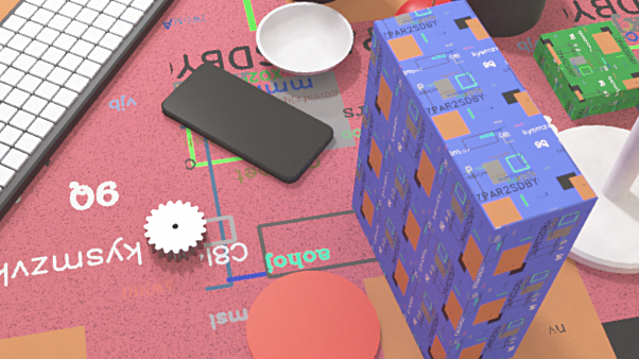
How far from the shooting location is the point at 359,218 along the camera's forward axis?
0.706 m

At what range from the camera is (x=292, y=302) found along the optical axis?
26.01 inches

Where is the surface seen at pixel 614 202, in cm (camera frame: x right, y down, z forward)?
(23.9, 1.9, 71.5)

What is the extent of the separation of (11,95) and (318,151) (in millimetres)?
278

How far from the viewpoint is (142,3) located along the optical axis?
82.8 cm

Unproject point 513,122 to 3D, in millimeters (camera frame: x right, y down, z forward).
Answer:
(111, -33, 505)

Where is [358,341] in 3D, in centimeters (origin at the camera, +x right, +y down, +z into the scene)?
(2.9, 12.1, 64.4)

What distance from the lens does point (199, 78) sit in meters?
0.786

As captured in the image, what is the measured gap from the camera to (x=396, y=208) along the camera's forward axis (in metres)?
0.608

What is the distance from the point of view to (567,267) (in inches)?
27.30

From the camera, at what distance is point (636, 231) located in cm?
69.9

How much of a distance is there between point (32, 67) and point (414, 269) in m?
0.407

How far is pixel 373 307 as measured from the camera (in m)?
0.661

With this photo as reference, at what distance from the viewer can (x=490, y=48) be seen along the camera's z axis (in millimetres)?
539
